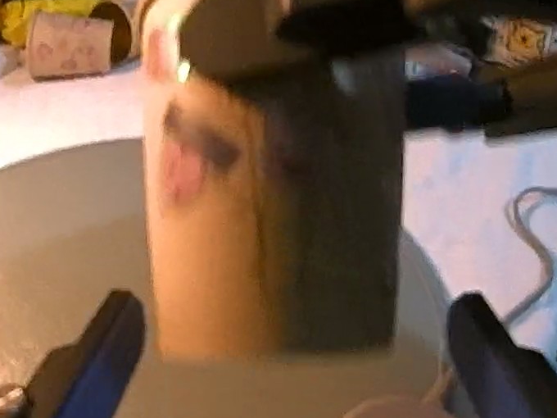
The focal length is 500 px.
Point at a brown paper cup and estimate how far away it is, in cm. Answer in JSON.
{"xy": [274, 187], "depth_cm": 9.2}
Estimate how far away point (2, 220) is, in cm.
25.9
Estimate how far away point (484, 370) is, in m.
0.090
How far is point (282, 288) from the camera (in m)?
0.093
